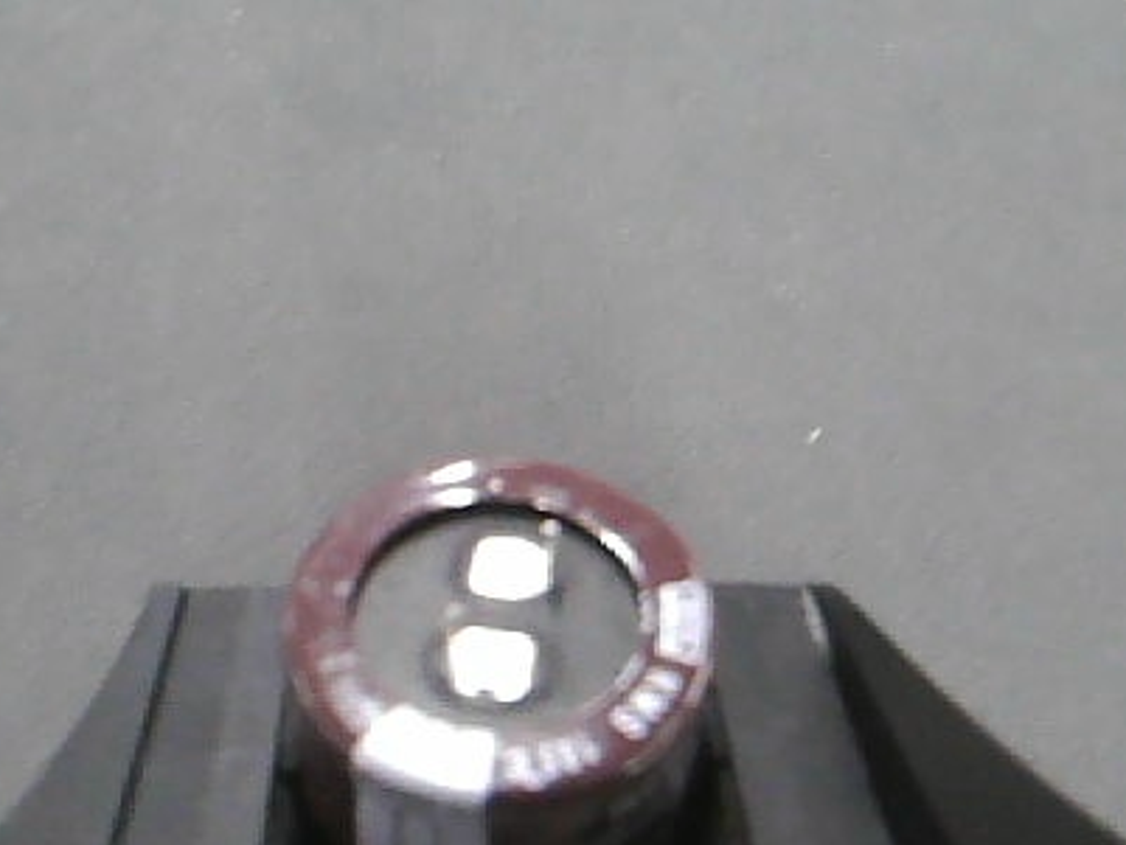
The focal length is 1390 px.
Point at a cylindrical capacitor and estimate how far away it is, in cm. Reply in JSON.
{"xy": [498, 635], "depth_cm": 9.4}
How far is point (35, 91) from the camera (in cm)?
45.7
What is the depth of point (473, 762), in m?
0.087
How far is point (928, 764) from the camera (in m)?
0.084
